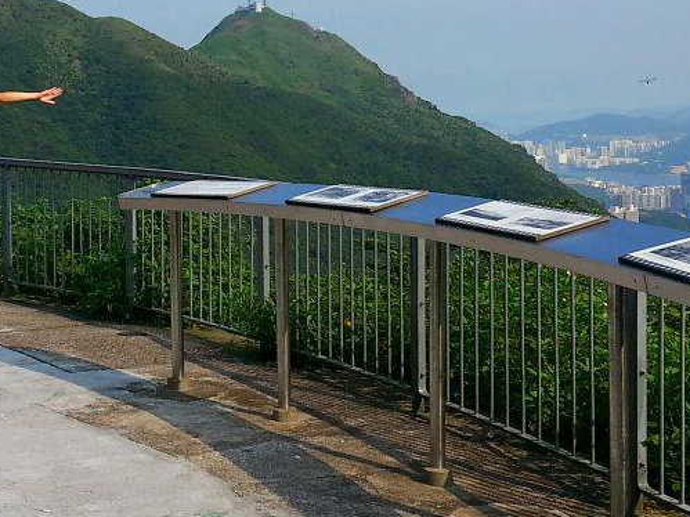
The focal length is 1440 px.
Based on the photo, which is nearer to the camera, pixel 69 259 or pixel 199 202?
pixel 199 202

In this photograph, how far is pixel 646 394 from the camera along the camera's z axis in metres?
5.62

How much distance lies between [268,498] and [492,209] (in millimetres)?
1434

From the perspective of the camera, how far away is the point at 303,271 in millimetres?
8498

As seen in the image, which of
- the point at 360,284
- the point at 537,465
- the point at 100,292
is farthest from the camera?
the point at 100,292

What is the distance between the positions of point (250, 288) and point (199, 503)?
3547 mm

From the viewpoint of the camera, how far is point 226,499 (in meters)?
5.57

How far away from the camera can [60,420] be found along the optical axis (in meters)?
6.85

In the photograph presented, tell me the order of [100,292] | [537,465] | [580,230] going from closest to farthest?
[580,230] < [537,465] < [100,292]

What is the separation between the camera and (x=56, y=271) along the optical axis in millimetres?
10859

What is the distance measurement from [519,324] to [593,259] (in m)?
2.16

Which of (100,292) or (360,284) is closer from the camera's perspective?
(360,284)

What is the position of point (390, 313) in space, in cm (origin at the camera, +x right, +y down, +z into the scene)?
(24, 29, 757)

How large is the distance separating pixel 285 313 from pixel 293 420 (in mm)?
532

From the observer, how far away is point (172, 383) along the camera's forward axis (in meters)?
7.64

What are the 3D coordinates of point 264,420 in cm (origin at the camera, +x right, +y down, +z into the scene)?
(-39, 78, 696)

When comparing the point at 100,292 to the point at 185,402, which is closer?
the point at 185,402

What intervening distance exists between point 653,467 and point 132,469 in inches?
83.9

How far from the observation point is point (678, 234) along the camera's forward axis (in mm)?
4999

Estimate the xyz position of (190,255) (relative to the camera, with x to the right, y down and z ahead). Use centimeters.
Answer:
(-101, -2, 941)

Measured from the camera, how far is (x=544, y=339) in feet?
22.4

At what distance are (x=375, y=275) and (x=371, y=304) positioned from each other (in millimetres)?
165

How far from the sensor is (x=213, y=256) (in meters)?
9.29
